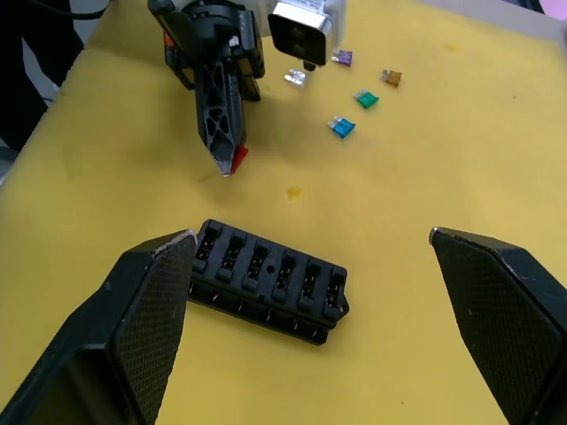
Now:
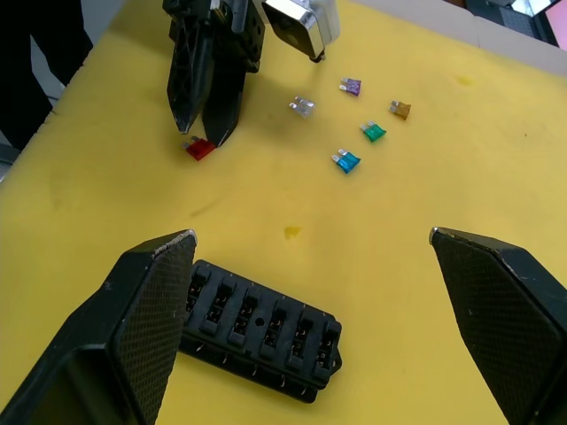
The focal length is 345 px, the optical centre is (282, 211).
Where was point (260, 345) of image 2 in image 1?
[272, 290]
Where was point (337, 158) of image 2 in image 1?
[332, 125]
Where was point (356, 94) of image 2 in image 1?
[348, 64]
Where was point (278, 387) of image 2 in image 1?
[291, 330]
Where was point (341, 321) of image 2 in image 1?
[346, 267]
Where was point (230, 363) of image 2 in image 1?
[245, 310]
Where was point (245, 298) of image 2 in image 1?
[256, 248]
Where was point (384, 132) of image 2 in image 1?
[377, 99]
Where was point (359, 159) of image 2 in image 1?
[353, 125]
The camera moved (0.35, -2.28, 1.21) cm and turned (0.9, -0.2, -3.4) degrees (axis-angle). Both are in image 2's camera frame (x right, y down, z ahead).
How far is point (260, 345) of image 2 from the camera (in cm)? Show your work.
Same point in image 1: (272, 290)
Lens distortion: small
Corrected for the turn = (272, 290) rotated by (-0.9, 0.2, 3.4) degrees = (268, 295)
Parallax in y = 295 - 345 = -50 px
Pixels from centre = 295 - 211 = 84 px
Depth = (focal length · move down - pixels from centre · move ahead) / parallax = (345 · (-2.28) - 84 · 1.21) / (-50) = (-786.6 - 101.64) / (-50) = -888.24 / (-50) = 17.8 cm
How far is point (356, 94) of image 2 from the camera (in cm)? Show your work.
Same point in image 1: (348, 64)
Lens distortion: small
Corrected for the turn = (348, 64) rotated by (-0.9, 0.2, 3.4) degrees = (357, 74)
Parallax in y = 74 - 94 = -20 px
Pixels from centre = 74 - 211 = -137 px
Depth = (focal length · move down - pixels from centre · move ahead) / parallax = (345 · (-2.28) - (-137) · 1.21) / (-20) = (-786.6 - (-165.77)) / (-20) = -620.83 / (-20) = 31.0 cm
